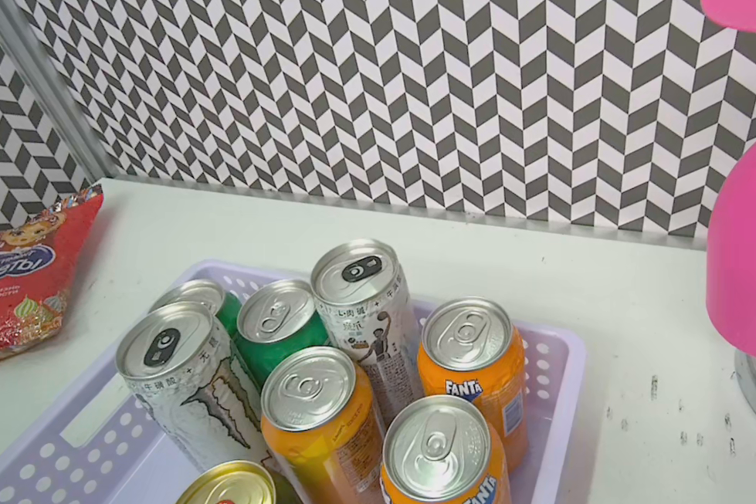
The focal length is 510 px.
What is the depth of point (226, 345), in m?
0.307
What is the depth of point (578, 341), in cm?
33.5
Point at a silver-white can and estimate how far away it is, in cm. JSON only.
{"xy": [360, 286], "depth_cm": 30.3}
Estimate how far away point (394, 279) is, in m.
0.310
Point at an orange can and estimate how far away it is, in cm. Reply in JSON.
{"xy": [447, 492], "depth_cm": 24.1}
